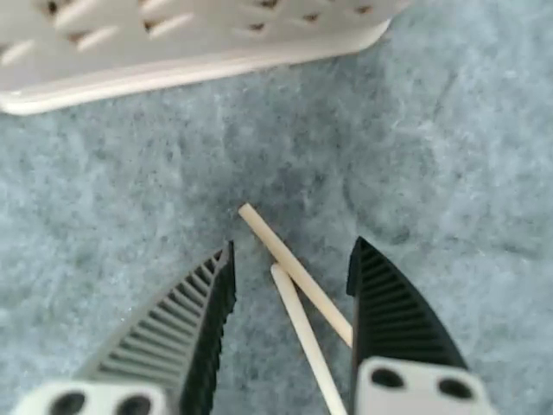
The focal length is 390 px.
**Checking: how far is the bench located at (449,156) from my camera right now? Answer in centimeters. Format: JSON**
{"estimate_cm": 15.6}

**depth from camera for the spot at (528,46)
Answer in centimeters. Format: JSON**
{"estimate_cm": 16.1}

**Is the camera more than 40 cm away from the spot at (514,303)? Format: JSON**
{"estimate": false}

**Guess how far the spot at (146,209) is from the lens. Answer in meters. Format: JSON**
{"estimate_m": 0.135}

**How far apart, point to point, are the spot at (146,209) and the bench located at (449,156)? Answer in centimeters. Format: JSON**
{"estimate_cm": 11.8}

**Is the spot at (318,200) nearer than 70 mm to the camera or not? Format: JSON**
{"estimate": false}

